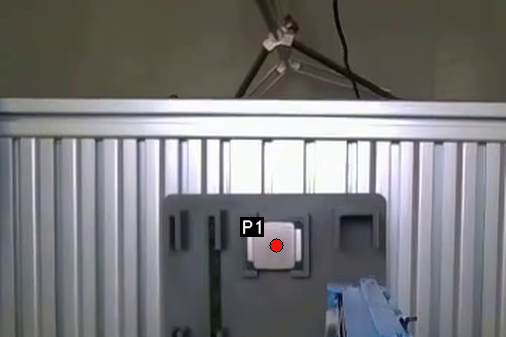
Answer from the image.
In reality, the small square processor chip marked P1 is 4.7 cm wide.
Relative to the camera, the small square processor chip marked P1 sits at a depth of 49.3 cm.
